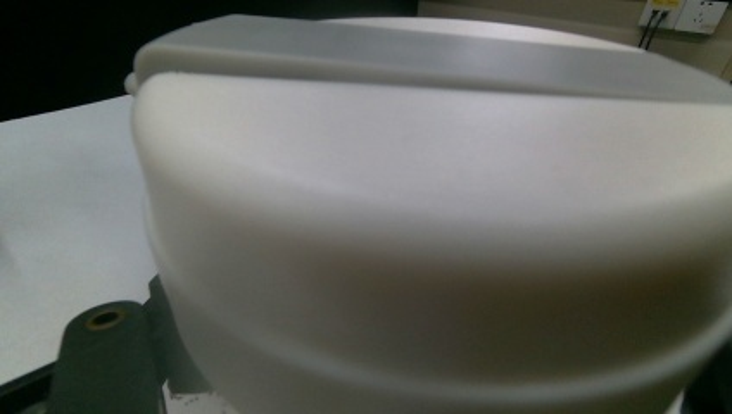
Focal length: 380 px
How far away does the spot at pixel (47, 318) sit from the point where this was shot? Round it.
approx. 17cm
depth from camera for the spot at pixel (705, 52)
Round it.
approx. 101cm
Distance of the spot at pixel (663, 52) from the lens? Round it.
approx. 106cm
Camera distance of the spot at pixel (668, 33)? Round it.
approx. 103cm
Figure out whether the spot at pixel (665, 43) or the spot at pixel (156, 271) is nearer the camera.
the spot at pixel (156, 271)
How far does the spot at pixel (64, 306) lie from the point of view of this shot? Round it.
approx. 18cm
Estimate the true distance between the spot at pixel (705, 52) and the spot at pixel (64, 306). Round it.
approx. 142cm
